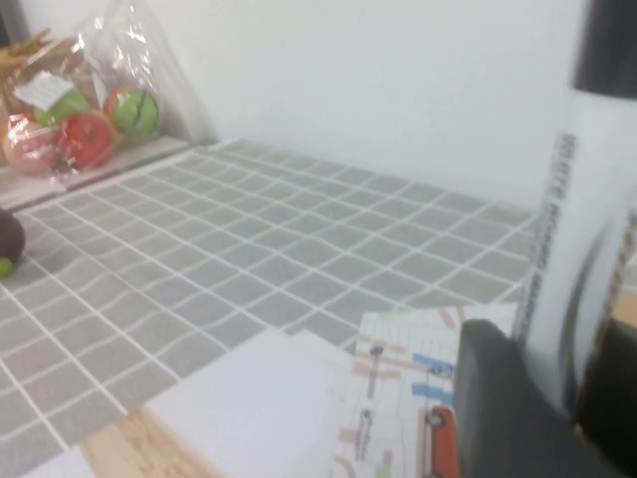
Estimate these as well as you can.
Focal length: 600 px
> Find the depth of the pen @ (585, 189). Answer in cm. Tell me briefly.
Looking through the camera, the pen @ (585, 189) is about 8.3 centimeters away.
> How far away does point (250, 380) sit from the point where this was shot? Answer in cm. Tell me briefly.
Point (250, 380) lies at roughly 40.1 centimeters from the camera.
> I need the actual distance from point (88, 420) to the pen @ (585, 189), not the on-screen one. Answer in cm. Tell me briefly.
The actual distance between point (88, 420) and the pen @ (585, 189) is close to 36.8 centimeters.
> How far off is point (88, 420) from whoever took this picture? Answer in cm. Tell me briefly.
In this image, the depth of point (88, 420) is roughly 38.3 centimeters.
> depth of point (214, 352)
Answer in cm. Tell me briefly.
Measured from the camera, point (214, 352) is 43.4 centimeters away.
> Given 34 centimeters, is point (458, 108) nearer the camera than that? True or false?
False.
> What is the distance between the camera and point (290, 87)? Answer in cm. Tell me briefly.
The camera sees point (290, 87) at a depth of 76.6 centimeters.
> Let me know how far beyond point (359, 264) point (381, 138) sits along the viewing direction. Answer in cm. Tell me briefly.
The extra depth of point (381, 138) over point (359, 264) is 15.7 centimeters.
